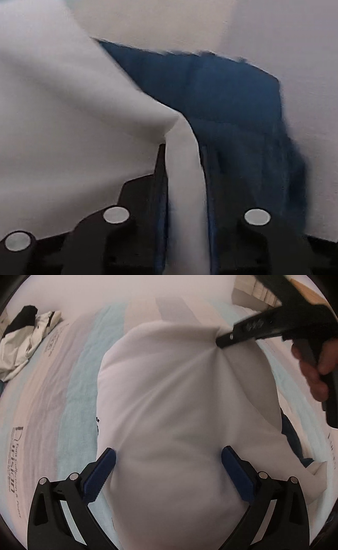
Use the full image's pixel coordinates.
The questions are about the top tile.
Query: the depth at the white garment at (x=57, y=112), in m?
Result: approx. 0.142 m
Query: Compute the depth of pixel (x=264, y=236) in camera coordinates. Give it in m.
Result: approx. 0.072 m
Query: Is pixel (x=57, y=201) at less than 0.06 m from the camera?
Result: nope
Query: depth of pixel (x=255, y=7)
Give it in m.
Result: approx. 0.262 m
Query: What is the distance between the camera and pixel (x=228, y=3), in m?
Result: approx. 0.266 m
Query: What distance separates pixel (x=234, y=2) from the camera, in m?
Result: approx. 0.266 m
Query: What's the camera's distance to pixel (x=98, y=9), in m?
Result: approx. 0.278 m
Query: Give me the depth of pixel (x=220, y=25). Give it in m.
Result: approx. 0.261 m
